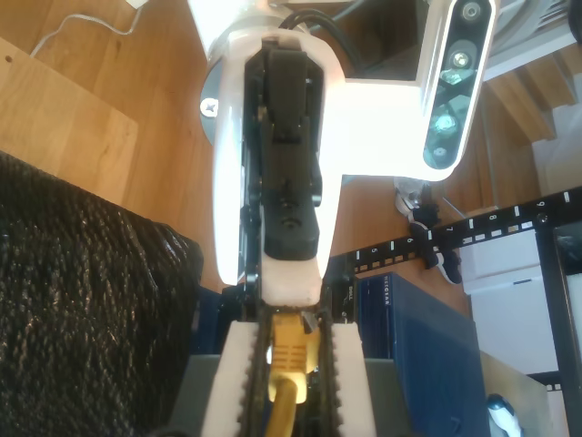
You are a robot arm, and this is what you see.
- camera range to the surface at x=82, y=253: 534 millimeters
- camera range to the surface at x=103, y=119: 719 millimeters
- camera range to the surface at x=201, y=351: 680 millimeters
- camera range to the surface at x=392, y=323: 555 millimeters
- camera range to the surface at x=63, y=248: 520 millimeters
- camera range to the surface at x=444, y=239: 568 millimeters
